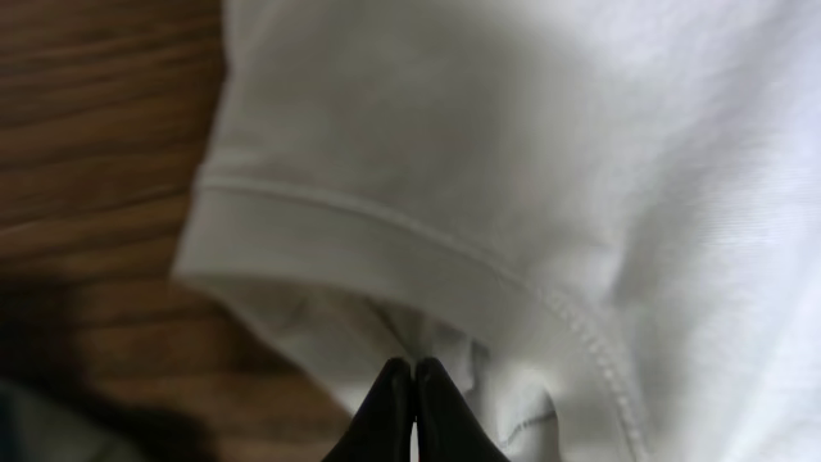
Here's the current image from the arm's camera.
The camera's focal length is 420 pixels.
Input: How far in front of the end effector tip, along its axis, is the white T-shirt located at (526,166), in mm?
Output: 24 mm or so.
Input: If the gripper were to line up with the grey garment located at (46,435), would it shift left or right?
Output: left
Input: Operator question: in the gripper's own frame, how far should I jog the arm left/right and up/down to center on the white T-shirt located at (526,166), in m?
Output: You'd move 0.027 m to the right and 0.043 m up.
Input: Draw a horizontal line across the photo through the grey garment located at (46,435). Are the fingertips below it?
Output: No.
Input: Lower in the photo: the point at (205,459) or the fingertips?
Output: The point at (205,459) is lower in the photo.
